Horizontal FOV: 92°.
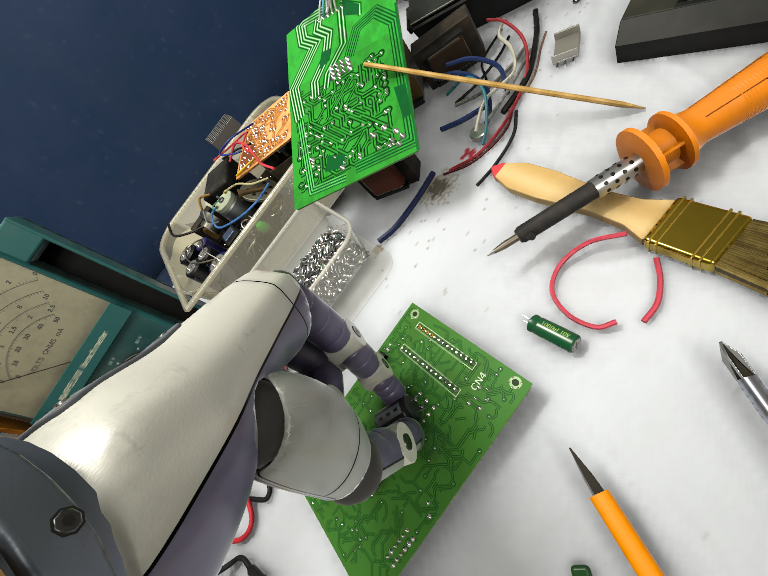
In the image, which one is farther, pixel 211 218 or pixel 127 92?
pixel 127 92

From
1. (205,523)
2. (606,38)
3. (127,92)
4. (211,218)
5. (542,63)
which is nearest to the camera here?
(205,523)

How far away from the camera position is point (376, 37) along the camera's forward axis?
0.256 m

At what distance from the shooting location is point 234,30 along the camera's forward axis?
444mm

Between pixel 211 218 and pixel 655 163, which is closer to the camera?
pixel 655 163

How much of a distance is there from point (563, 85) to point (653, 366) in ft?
0.622

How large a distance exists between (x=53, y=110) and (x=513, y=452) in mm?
523

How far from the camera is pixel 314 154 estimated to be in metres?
0.271

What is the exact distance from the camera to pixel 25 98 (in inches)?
14.61

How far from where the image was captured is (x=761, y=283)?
140mm

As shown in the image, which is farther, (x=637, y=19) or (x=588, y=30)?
(x=588, y=30)

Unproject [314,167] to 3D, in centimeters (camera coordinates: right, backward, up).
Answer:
(-5.0, -26.8, 8.6)

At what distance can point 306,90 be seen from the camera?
0.289 m

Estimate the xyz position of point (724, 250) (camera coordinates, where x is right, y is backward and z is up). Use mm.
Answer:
(137, -150, 15)

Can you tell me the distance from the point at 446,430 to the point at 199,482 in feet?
0.435

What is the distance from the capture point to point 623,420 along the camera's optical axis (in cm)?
15.3

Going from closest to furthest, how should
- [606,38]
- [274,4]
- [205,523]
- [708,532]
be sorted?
[205,523], [708,532], [606,38], [274,4]

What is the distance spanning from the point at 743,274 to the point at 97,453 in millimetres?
206

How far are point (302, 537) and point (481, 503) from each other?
11.1cm

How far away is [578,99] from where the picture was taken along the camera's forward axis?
21.1 centimetres

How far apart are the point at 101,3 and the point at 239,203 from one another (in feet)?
0.852

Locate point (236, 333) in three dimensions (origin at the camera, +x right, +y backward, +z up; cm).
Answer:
(-3.9, -9.8, -1.2)

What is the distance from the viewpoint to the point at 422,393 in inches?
7.68
